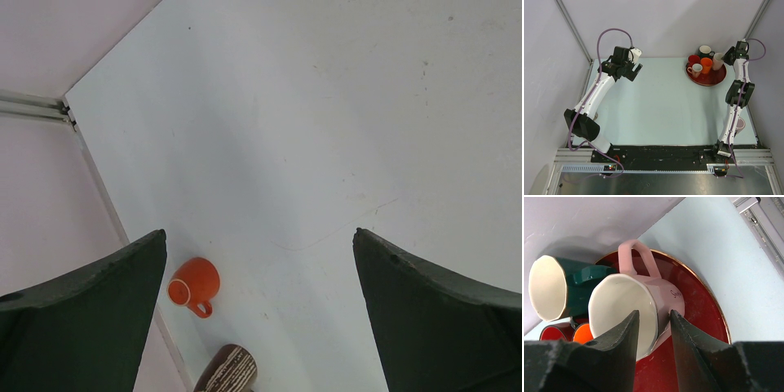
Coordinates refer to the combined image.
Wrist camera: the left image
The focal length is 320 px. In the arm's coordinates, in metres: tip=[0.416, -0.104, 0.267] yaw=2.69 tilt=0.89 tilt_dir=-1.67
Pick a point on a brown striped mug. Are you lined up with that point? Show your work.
Brown striped mug: pixel (229, 370)
Spot straight below the gripper: (344, 200)
Offset right in the image ≈ -0.139 m
Offset up in the image ≈ -0.222 m
Image right, in the arm's axes = (cos(yaw), sin(yaw)) = (cos(2.69), sin(2.69)) = (-0.900, 0.436)
Image up, in the arm's axes = (-sin(yaw), cos(yaw)) = (-0.436, -0.900)
Move = offset right × image right + offset up × image up = -0.139 × (-0.900, 0.436) + (-0.222) × (-0.436, -0.900) = (0.222, 0.139) m
Goal = tip + move = (0.416, -0.104) + (0.222, 0.139) = (0.638, 0.035) m
Distance to move = √(0.222² + 0.139²) = 0.262 m
Lined up (within 0.02 m)? 0.262 ≥ 0.02, so no
